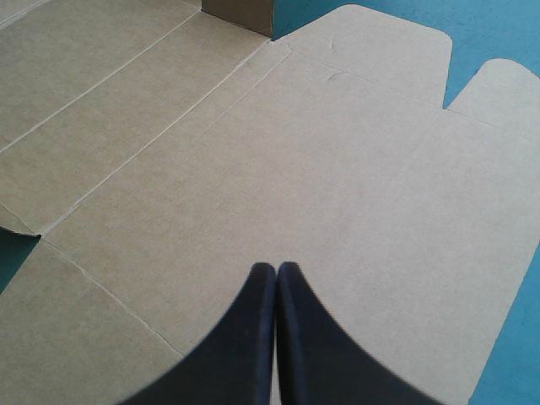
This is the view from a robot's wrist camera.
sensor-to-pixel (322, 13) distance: 448 mm
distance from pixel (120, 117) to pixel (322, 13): 240 mm
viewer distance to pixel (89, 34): 440 mm
